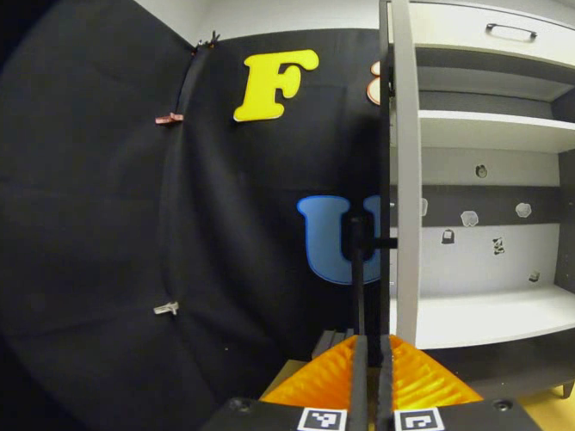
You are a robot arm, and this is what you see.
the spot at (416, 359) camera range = 9.3cm
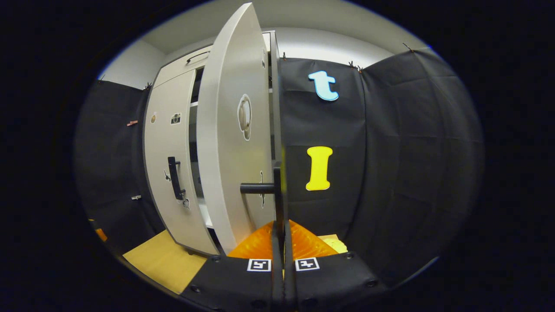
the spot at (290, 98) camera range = 72.3cm
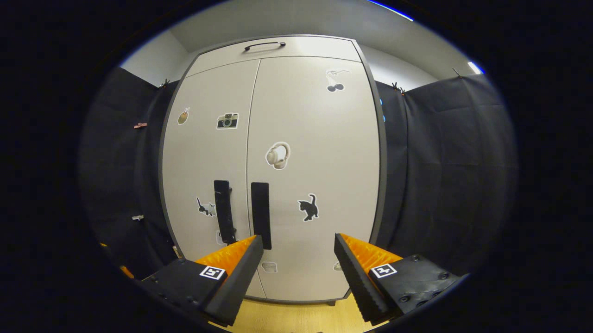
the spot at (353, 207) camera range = 24.4cm
